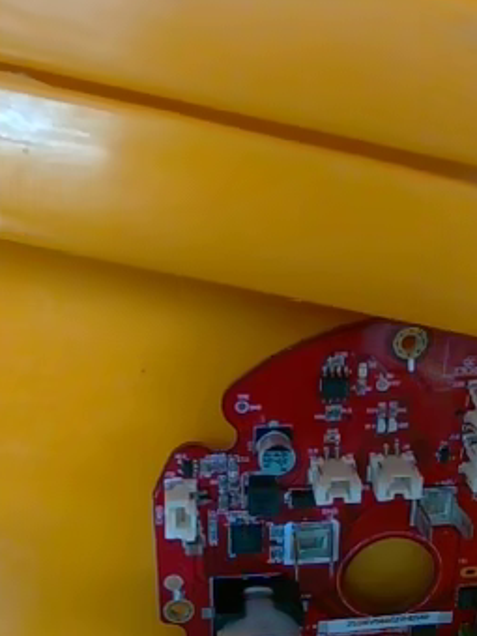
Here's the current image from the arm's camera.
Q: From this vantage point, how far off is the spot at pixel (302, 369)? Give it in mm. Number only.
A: 129
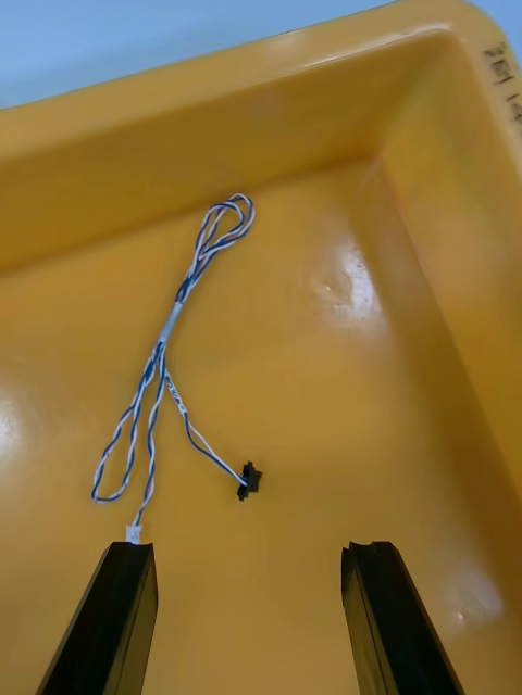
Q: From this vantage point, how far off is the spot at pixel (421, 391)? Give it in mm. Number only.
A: 197
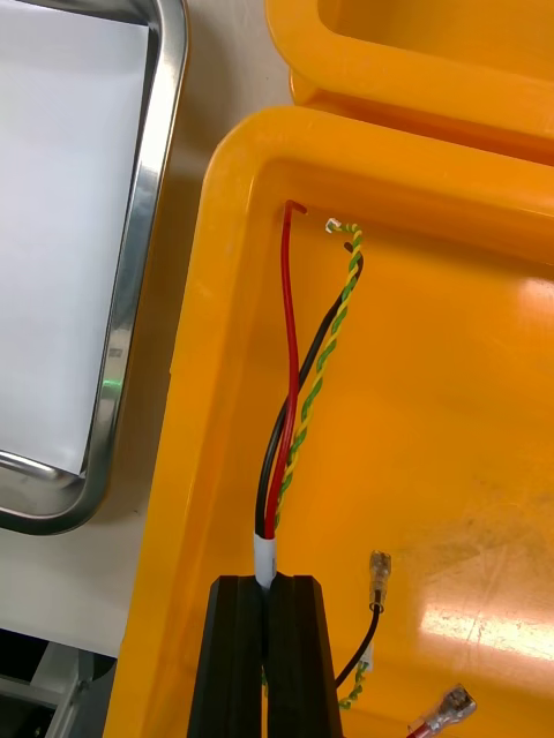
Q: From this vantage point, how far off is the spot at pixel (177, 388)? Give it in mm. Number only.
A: 161
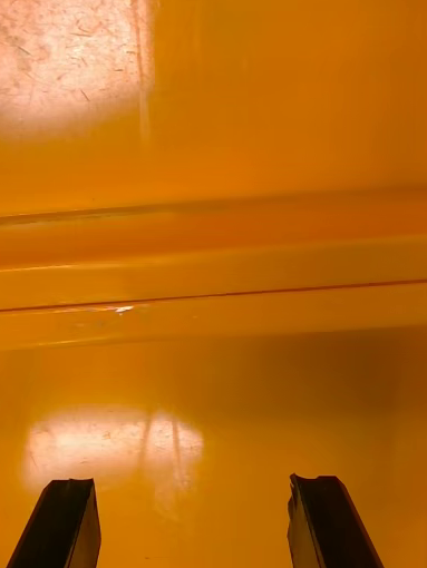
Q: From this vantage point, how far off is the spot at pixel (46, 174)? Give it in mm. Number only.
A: 190
